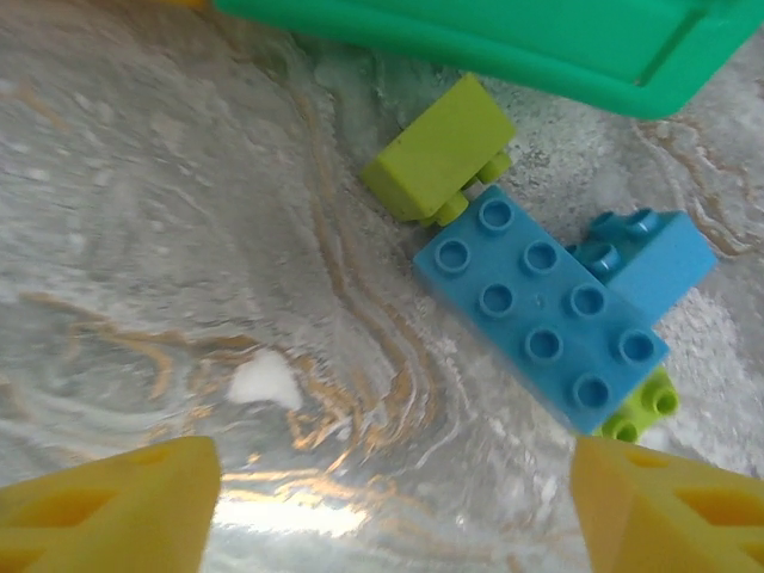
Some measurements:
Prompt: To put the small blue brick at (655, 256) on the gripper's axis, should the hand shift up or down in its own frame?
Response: up

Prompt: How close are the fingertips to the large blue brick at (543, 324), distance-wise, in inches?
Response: 2 inches

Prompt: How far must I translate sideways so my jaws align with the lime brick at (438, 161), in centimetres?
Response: 1 centimetre to the right

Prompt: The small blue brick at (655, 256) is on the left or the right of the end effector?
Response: right

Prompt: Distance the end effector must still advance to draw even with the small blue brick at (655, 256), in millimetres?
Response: 49 millimetres

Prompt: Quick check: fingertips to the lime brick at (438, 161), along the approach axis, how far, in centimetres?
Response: 5 centimetres

